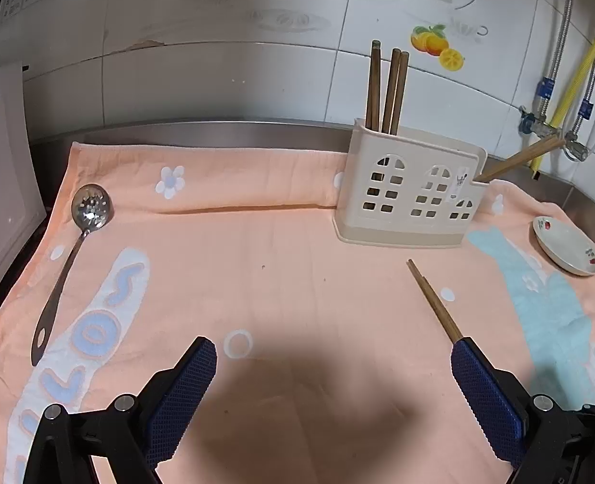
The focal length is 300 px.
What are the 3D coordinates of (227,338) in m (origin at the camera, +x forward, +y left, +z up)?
(0.234, 0.060, -0.079)

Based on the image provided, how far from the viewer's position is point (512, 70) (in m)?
0.343

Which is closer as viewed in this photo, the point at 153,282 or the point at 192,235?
the point at 153,282

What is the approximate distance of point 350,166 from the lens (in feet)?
1.091

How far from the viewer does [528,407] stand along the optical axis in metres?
0.053

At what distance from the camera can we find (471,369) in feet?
0.267

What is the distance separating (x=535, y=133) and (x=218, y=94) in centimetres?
53.9

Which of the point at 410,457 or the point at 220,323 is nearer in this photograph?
the point at 410,457

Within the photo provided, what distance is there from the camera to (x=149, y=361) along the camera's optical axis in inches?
8.07

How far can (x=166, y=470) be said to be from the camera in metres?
0.137

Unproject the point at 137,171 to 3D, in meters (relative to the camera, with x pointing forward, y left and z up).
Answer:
(0.356, 0.223, 0.097)

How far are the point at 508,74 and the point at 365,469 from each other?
581 millimetres

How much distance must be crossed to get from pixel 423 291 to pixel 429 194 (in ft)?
0.377

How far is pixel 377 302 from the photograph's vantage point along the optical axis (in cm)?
28.5

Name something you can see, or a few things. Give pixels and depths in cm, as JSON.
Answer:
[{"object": "orange towel", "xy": [282, 245], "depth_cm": 34.3}, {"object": "small plate", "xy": [565, 245], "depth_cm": 42.3}, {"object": "slotted spoon", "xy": [92, 207], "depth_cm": 32.7}]

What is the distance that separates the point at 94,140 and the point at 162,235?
190 mm

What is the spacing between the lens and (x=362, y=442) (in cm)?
16.9

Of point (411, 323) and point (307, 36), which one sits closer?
point (411, 323)
